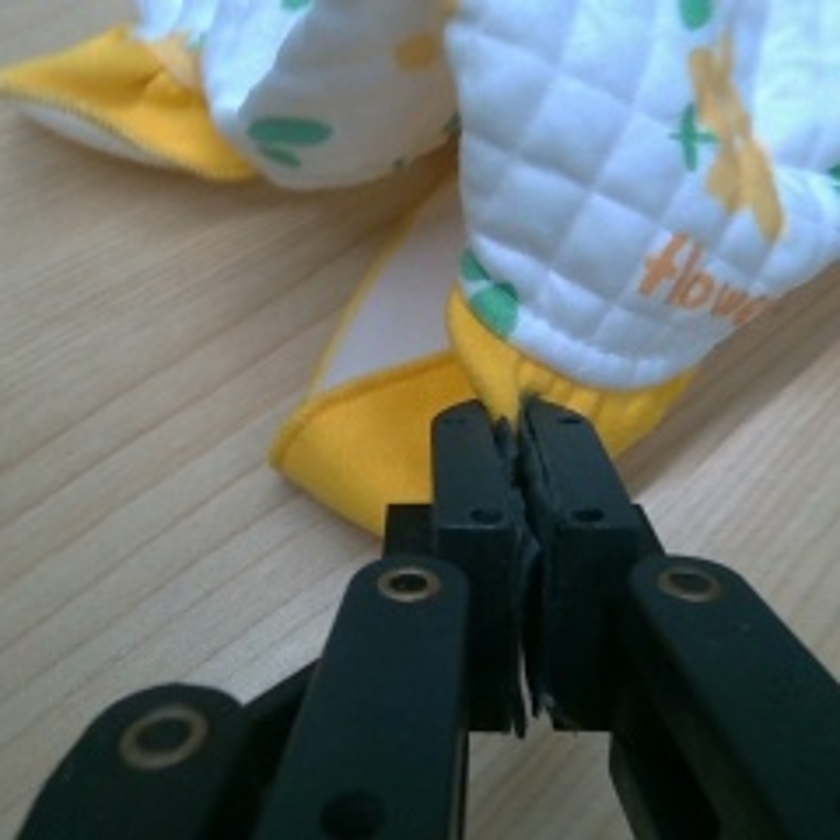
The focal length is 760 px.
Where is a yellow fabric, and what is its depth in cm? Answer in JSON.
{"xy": [110, 82], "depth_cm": 16.5}
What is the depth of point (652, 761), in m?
0.070
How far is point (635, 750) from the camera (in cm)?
7.3
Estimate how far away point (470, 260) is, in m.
0.109
